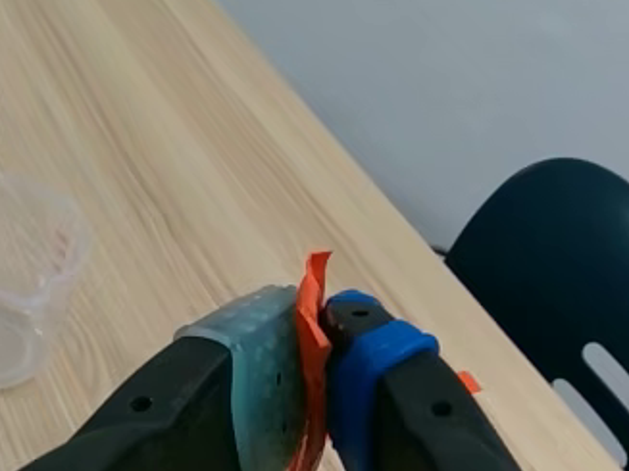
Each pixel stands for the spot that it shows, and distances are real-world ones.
Q: Distance from the spot at 391,12 to the spot at 422,8?
A: 45 millimeters
Q: Distance of the spot at 449,337 from the lens?
A: 559 millimeters
Q: Check whether the distance from the camera to the spot at 391,12 is below 460 millimeters. (Y/N)
A: N
Q: What's the front-to-back distance from the spot at 256,175 to the spot at 422,8, relative to the camera?
A: 423 millimeters
Q: what is distance of the spot at 408,441 to the camera
A: 84 millimeters
Q: please estimate depth for the spot at 27,272
A: 481 millimeters
